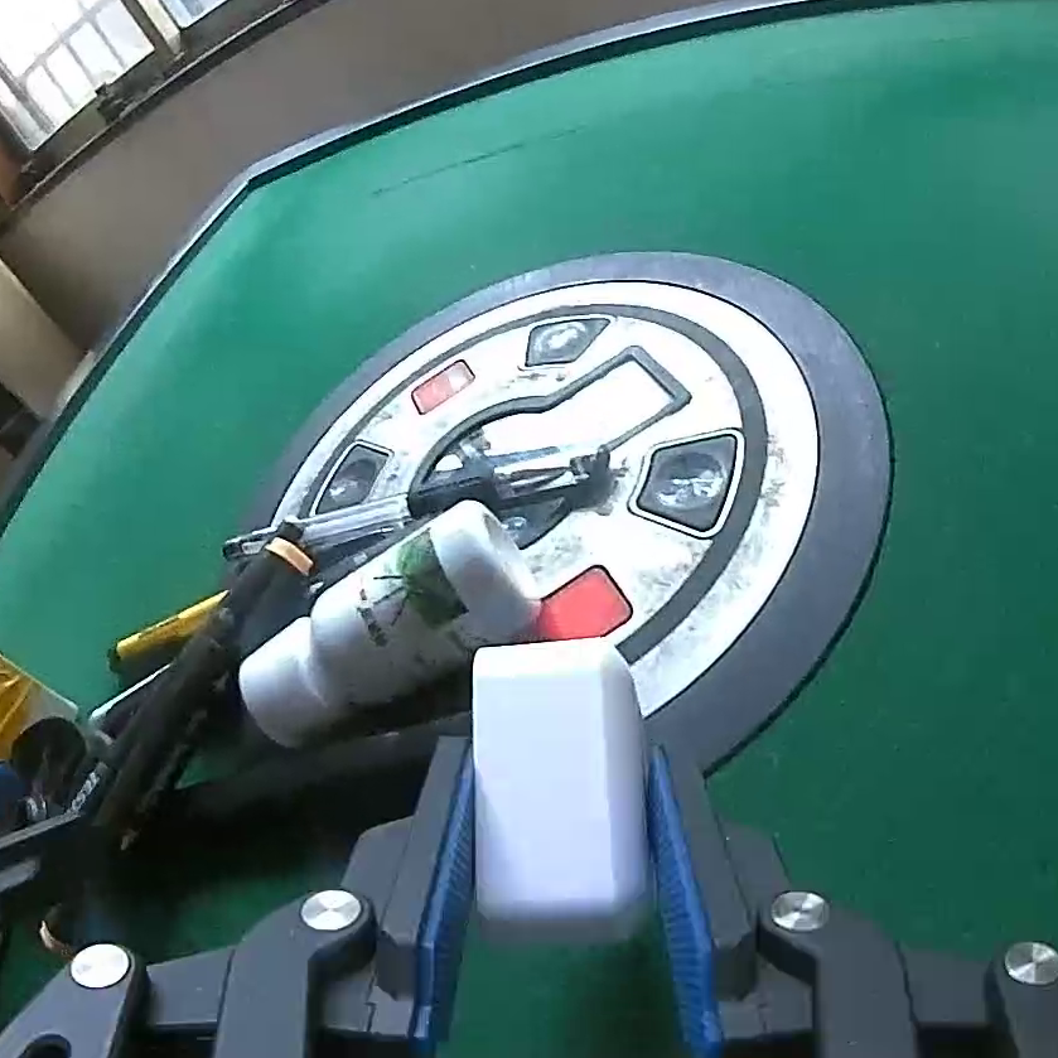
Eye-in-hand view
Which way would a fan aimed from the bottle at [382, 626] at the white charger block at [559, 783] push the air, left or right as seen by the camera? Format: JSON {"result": "right"}
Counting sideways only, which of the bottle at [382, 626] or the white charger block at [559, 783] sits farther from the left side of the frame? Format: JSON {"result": "the white charger block"}
